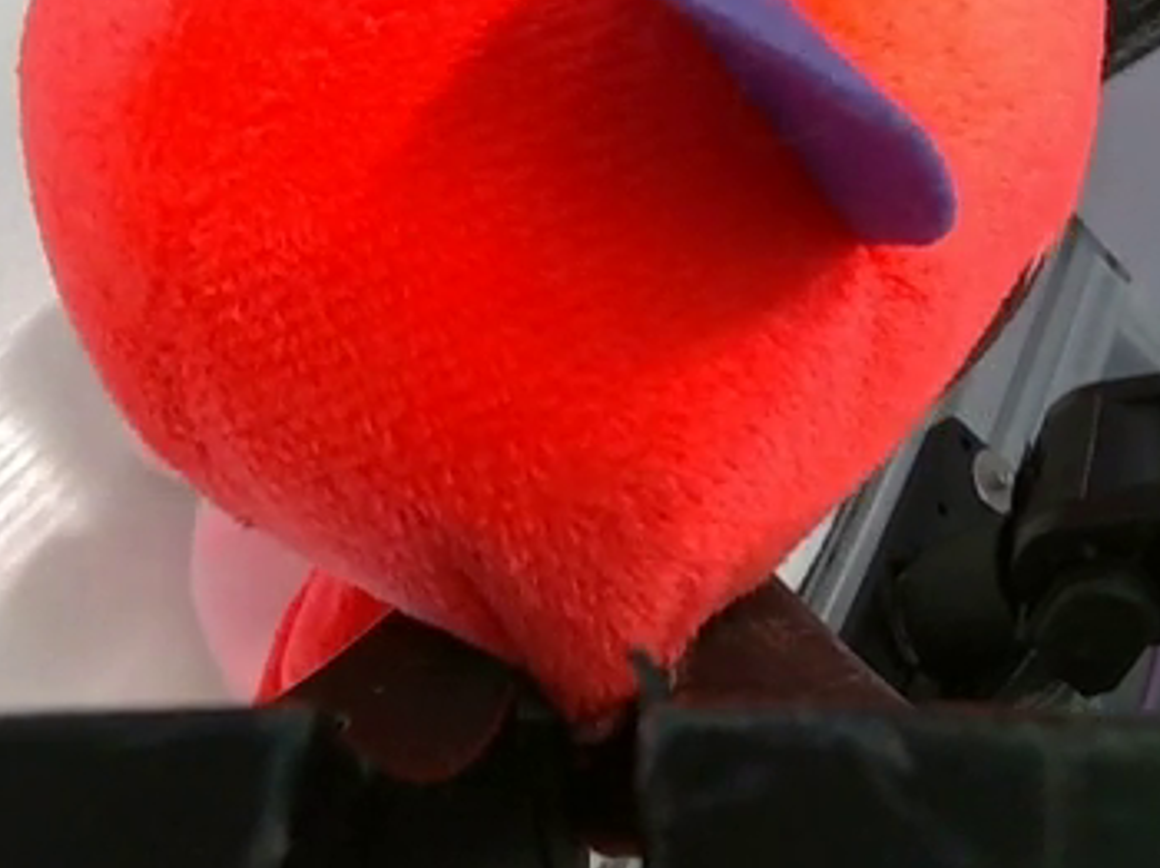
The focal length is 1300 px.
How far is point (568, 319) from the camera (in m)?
0.091
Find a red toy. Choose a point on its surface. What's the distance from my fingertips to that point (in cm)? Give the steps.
Where the fingertips would meet: pixel (630, 471), depth ≈ 14.9 cm
Red toy: pixel (478, 276), depth ≈ 9.1 cm
Ahead = object depth - fingertip depth = 9.1 - 14.9 = -5.8 cm
Right of the fingertips ≈ -0.8 cm
Down from the fingertips ≈ -2.0 cm
Total distance = √(ahead² + right² + down²) = √((-5.8)² + (-0.8)² + (-2.0)²) = 6.2 cm
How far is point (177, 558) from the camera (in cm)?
35.0
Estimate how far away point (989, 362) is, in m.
0.613
